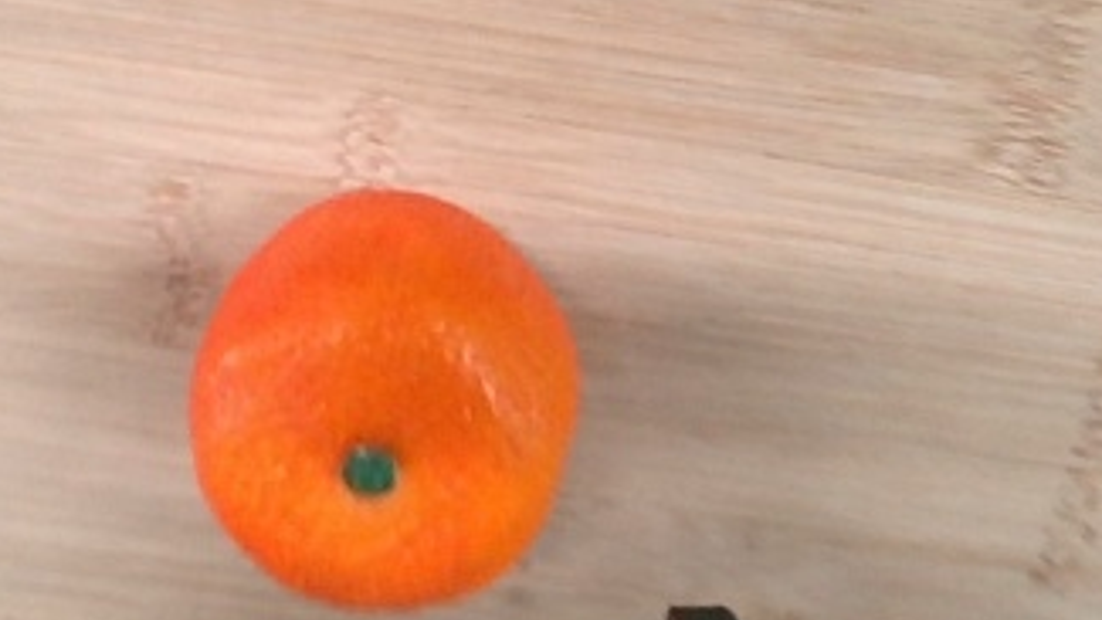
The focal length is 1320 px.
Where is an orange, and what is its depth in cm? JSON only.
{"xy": [384, 370], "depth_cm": 20.4}
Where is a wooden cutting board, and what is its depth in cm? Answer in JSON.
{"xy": [896, 99], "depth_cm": 24.7}
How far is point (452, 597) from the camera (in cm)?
21.7
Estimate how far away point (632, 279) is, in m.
0.256
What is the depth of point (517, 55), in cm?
24.7
